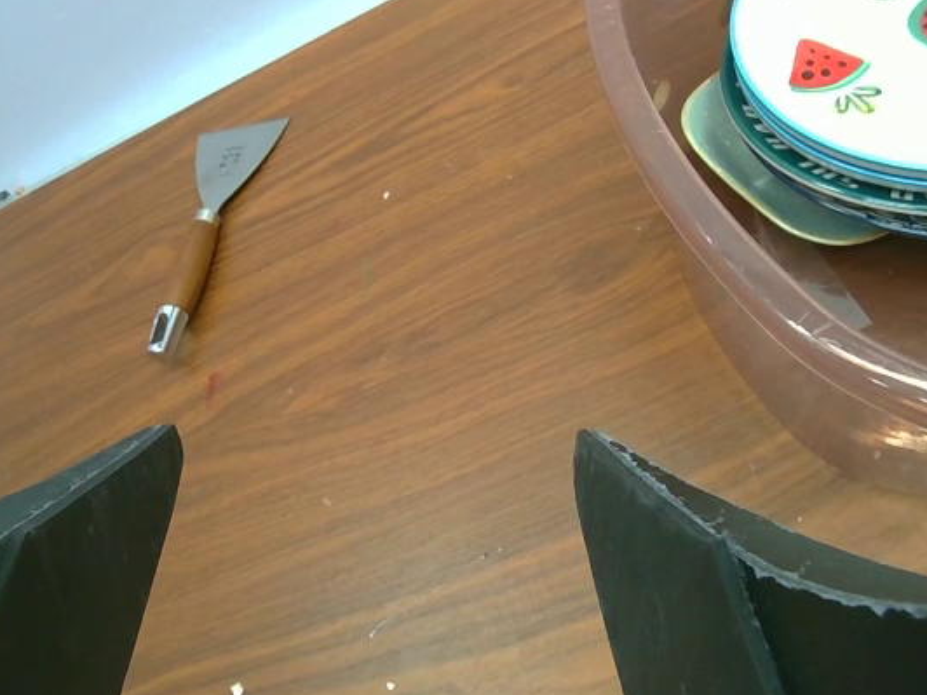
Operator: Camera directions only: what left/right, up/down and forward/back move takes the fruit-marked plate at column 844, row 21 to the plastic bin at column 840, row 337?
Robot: 98mm left; 156mm down; 150mm back
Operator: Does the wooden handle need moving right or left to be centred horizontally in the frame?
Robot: right
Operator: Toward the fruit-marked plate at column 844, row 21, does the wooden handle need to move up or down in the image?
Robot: up
